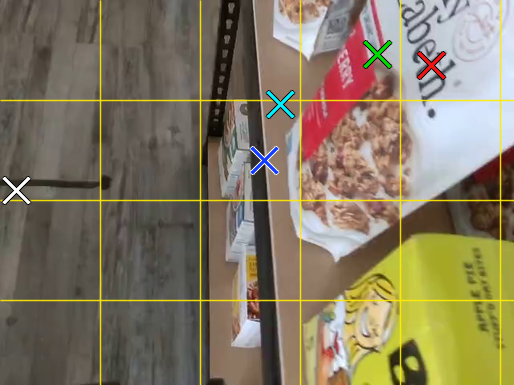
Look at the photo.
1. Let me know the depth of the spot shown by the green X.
It's 27.3 cm away.
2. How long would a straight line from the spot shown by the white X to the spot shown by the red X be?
I'd say 109.8 cm.
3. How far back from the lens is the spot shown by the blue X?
It's about 40.0 cm away.
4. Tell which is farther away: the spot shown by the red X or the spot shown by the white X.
That's the spot shown by the white X.
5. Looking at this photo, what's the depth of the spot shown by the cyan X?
42.2 cm or so.
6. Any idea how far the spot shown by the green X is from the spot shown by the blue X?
Just about 15.0 cm.
